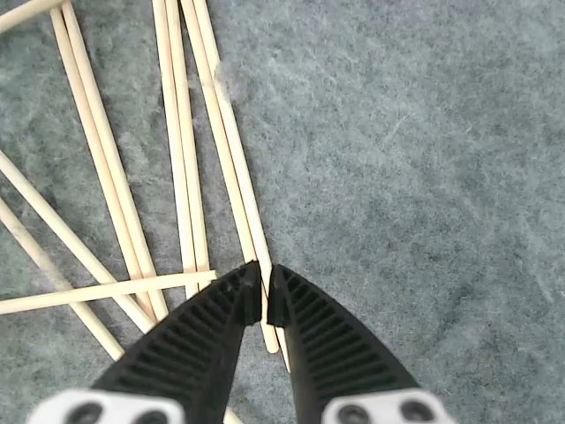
1. Could you tell me how far apart the surface at (x=63, y=294) and the surface at (x=170, y=128) really are? Answer in metres. Tell me briefly.
roughly 0.086 m
2. From the surface at (x=423, y=200), how far is the surface at (x=356, y=402)? Answer in metres. Tell me briefly.
I'd say 0.136 m.
3. How far does the surface at (x=81, y=113) lie from the point of view of this shot? Answer in metres. Tell me briefly.
Looks like 0.181 m.
4. From the camera's point of view, is the surface at (x=423, y=200) or the surface at (x=356, y=402) farther away? Tell me briefly.
the surface at (x=423, y=200)
5. What's the distance from my viewpoint to the surface at (x=433, y=138)? Answer in metres. Tell me briefly.
I'd estimate 0.194 m.
6. distance from camera to the surface at (x=63, y=294)? Answer in metres. Tell me briefly.
0.173 m, roughly.
7. Give me the range from the camera to the surface at (x=170, y=128). Answer in metres. Tell me briefly.
The depth is 0.182 m.
8. Could you work out the distance between the surface at (x=433, y=138) and the surface at (x=295, y=219)? Answer in metres. Tell me briefly.
Around 0.078 m, point to point.
